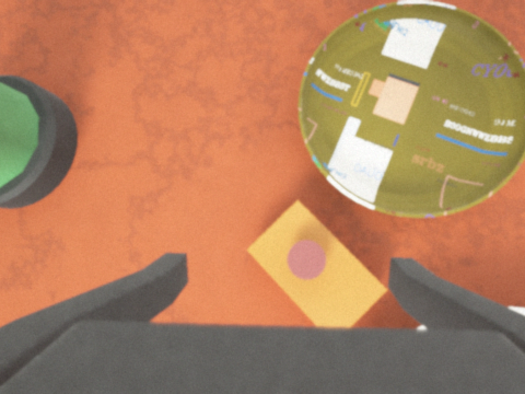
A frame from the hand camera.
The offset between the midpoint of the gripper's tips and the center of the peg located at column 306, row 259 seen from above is 0.8cm.
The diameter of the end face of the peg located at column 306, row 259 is 2.0cm.
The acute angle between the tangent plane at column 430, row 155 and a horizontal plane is 0°.
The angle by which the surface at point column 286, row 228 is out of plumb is 90°.
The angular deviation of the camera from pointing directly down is 13°.
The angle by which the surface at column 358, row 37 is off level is 38°.
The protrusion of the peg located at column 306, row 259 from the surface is 0.8cm.
